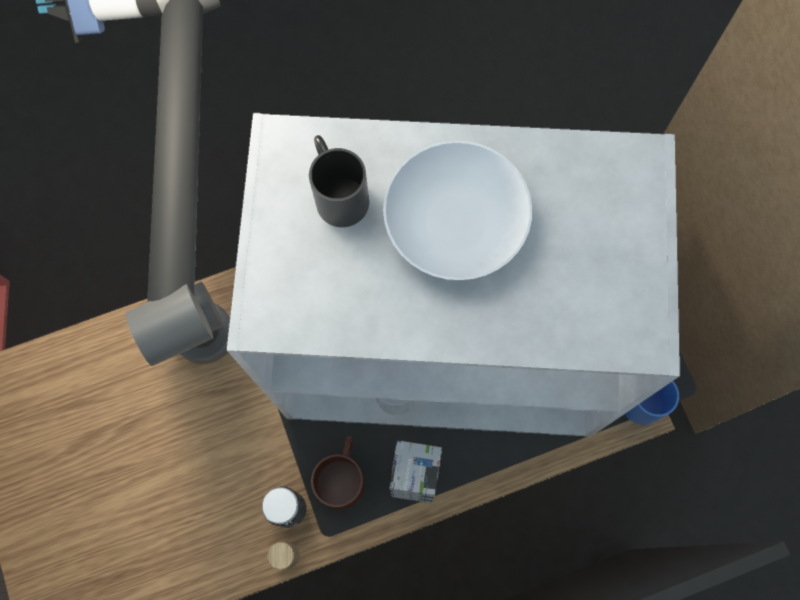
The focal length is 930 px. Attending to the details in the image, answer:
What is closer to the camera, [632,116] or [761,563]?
[761,563]

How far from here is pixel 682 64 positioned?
2.642m

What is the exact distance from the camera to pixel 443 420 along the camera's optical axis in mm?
1603

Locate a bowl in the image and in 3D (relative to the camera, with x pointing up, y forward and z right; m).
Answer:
(457,210), at (0.108, 1.127, 0.070)

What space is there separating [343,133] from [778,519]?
1697 mm

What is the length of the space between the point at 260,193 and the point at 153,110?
162.2cm

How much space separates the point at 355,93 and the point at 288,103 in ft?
0.627

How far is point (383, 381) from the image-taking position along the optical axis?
134.9 centimetres

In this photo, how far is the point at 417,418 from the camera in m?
1.604

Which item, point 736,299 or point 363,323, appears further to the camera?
point 736,299

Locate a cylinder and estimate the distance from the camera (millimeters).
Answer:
(283, 555), 1473 millimeters

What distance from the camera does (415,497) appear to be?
4.918ft

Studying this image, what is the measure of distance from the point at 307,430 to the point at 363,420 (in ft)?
0.326

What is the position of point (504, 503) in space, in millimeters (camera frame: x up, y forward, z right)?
(-508, 2319, 261)

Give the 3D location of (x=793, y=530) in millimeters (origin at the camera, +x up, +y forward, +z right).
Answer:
(-569, 2294, 971)

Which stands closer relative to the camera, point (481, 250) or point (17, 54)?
point (481, 250)

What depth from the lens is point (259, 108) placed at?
103.14 inches

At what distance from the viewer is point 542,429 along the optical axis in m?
1.597

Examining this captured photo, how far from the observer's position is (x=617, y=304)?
1.098 metres
